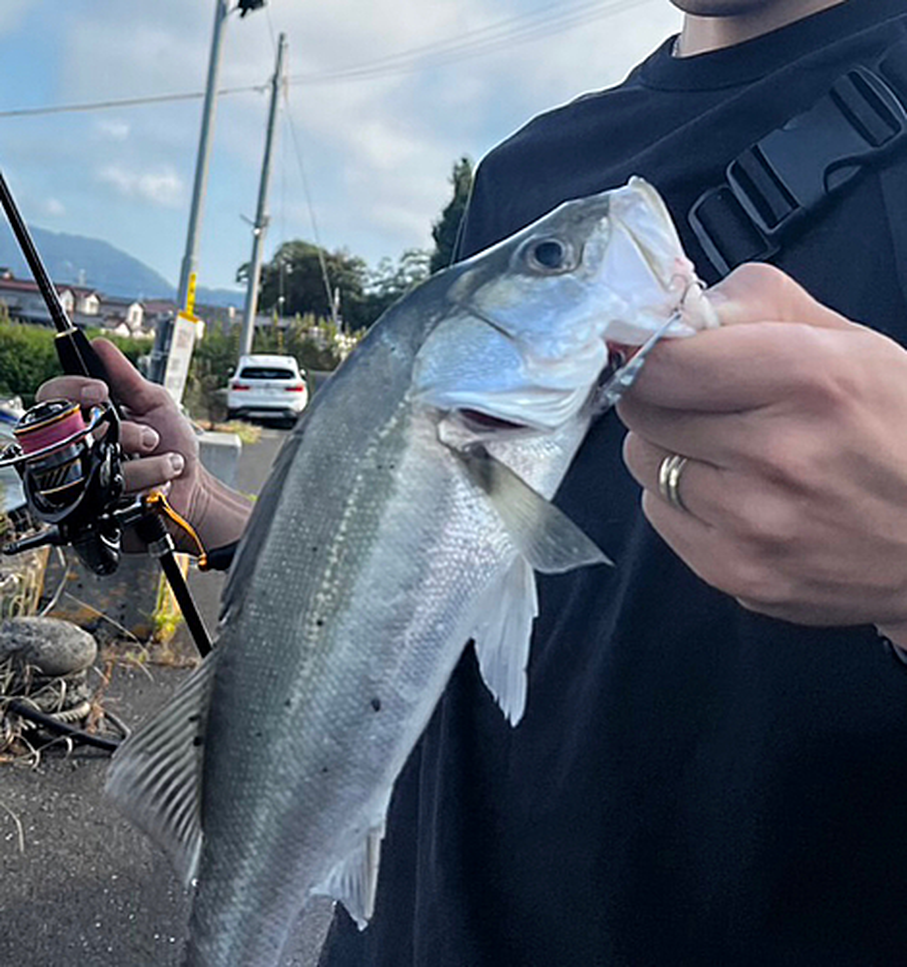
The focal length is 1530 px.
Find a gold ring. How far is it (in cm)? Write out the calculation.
Location: (672, 480)
Edges: (672, 455), (672, 505)
Apparent span = 505 - 455 = 50 px
Real span: about 1.9 cm
Distance = focal length * real span / apparent span = 1530 * 1.9 / 50 = 58.1 cm
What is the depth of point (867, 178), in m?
0.696
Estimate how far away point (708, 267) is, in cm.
74.2
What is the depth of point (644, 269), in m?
0.626
